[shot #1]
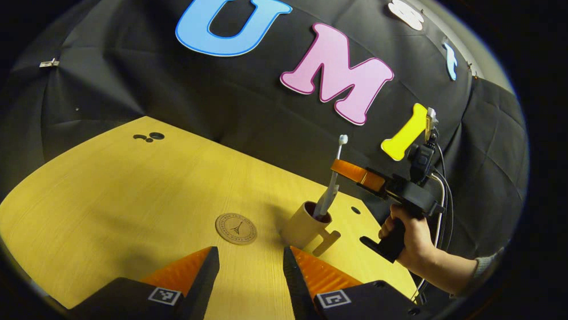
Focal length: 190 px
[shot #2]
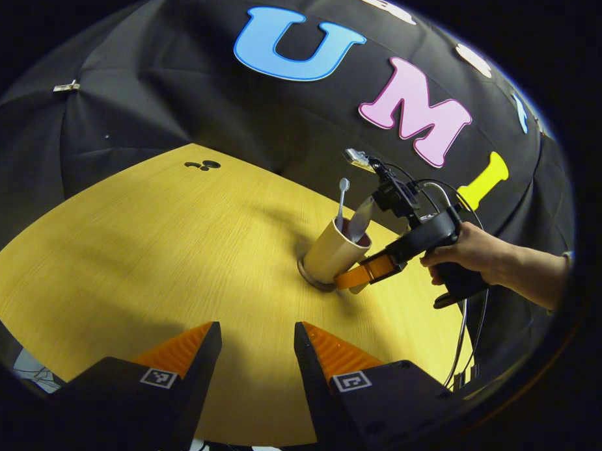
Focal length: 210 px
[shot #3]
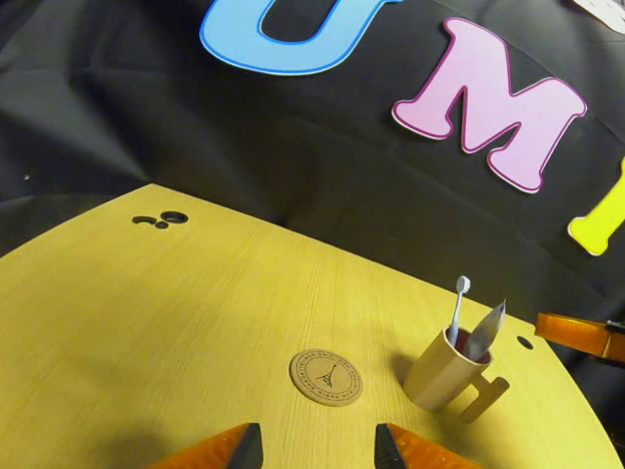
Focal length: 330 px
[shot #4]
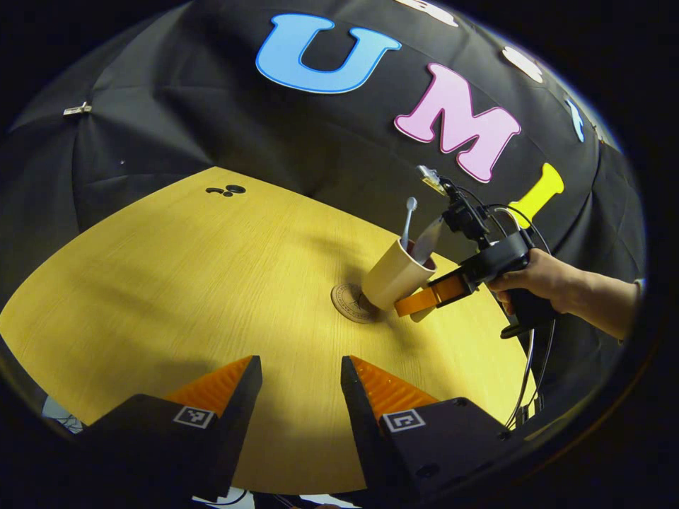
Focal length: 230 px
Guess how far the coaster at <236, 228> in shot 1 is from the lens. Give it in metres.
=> 0.342 meters.
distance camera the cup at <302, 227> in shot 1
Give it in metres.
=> 0.359 meters.
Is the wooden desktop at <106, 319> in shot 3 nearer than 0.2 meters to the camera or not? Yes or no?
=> No.
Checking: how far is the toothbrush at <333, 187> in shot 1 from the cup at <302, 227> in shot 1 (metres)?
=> 0.113 meters.
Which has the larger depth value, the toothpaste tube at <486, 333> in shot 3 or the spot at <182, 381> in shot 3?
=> The toothpaste tube at <486, 333> in shot 3.
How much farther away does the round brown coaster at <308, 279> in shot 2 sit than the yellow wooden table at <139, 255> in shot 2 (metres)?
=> 0.130 meters.
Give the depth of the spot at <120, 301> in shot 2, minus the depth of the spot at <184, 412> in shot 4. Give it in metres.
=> 0.093 meters.
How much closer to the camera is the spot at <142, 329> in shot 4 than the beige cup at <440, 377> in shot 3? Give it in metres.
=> 0.152 meters.
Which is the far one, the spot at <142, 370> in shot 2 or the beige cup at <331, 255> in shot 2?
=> The beige cup at <331, 255> in shot 2.
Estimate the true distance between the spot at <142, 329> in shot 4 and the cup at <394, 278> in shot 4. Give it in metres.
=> 0.327 meters.
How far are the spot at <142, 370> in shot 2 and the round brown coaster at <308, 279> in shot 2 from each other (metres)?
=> 0.300 meters.
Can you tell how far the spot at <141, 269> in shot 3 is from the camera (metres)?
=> 0.395 meters.
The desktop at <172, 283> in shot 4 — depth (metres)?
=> 0.227 meters.
